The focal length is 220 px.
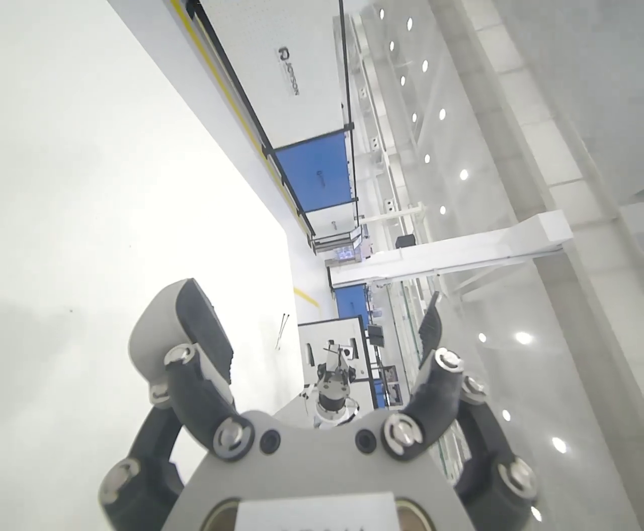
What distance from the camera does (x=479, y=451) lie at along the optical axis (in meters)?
0.069

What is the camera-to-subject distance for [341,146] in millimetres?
2023

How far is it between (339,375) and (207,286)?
1.052ft

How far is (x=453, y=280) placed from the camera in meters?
4.126

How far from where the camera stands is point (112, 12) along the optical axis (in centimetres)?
25.3

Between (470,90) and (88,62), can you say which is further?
(470,90)

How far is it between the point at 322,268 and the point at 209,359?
137.77 inches

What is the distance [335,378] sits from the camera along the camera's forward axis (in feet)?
1.573

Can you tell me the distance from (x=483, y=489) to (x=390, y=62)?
6085mm

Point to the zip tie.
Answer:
(283,325)

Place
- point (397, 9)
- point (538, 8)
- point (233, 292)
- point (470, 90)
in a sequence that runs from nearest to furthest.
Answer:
point (233, 292) < point (538, 8) < point (470, 90) < point (397, 9)

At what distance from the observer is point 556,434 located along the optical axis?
275.3cm

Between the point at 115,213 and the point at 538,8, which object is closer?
the point at 115,213

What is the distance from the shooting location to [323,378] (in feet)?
1.573

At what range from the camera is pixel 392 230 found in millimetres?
4578

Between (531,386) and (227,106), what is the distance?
4.699 meters

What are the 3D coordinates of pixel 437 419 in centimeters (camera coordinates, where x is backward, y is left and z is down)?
(-6.5, -3.5, 4.2)

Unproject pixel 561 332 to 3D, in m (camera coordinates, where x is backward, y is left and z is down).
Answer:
(-2.803, -3.066, 0.747)
